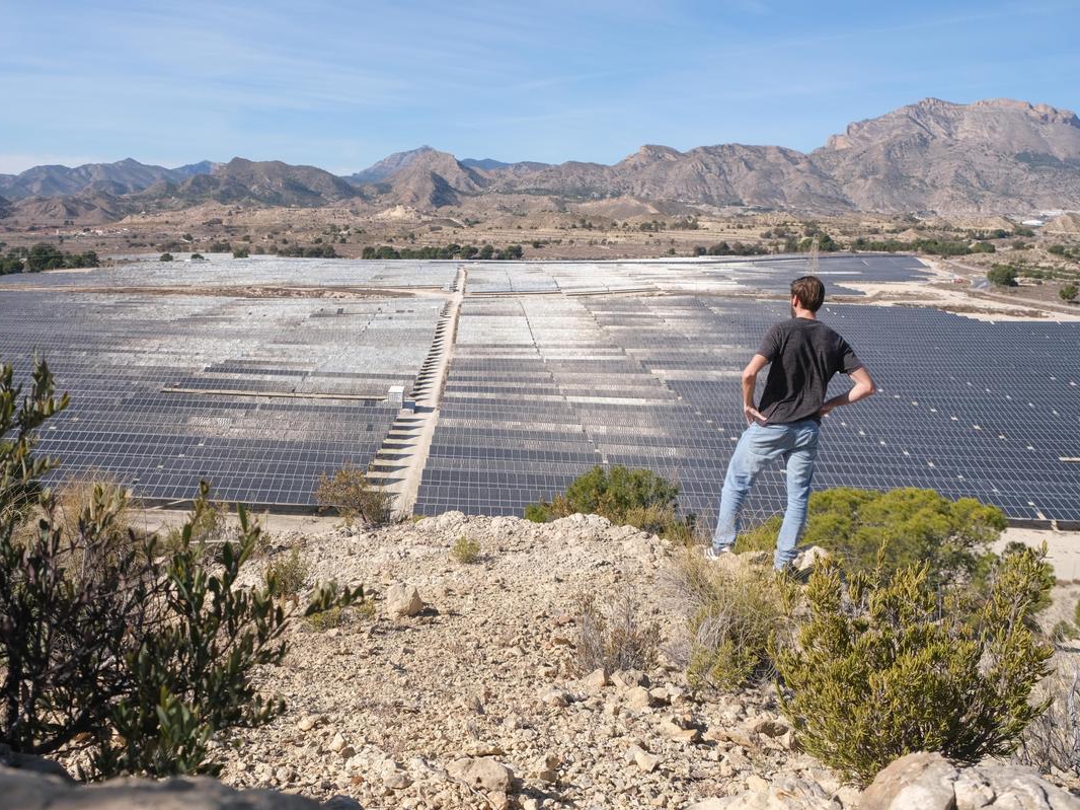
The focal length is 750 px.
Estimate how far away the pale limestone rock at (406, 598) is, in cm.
658.2
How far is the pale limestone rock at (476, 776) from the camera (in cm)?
377.7
